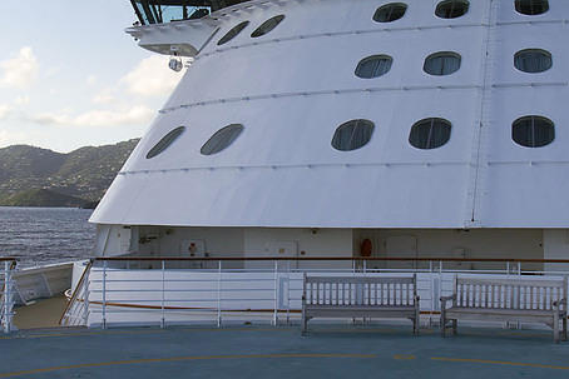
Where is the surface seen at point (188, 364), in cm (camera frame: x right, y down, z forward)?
(-119, 218, 1087)

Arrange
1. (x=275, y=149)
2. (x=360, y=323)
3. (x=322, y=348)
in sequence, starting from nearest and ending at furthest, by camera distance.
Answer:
(x=322, y=348)
(x=360, y=323)
(x=275, y=149)

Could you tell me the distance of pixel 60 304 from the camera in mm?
24069

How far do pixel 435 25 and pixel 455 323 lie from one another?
333 inches

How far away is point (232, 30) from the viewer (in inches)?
890

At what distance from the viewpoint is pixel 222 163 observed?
716 inches

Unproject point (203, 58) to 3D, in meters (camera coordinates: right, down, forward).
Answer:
(-2.12, -3.48, 22.52)

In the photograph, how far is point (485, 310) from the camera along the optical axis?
12499 millimetres

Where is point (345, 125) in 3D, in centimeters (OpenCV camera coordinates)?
(128, -135, 1795)

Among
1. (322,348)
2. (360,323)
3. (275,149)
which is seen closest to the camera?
(322,348)

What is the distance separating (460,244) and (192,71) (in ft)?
28.3

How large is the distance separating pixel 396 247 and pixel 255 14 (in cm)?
749

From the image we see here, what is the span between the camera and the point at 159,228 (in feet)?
69.3

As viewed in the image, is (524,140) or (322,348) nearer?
(322,348)

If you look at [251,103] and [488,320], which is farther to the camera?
[251,103]

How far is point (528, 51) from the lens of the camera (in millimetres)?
18196

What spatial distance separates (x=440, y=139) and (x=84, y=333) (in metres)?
7.87

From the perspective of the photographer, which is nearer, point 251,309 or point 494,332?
point 494,332

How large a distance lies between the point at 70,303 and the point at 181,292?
3.06 metres

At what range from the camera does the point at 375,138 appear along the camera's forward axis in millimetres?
17483

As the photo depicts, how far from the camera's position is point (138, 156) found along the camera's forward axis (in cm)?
2060

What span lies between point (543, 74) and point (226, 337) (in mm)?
9006

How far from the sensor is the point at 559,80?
57.4ft
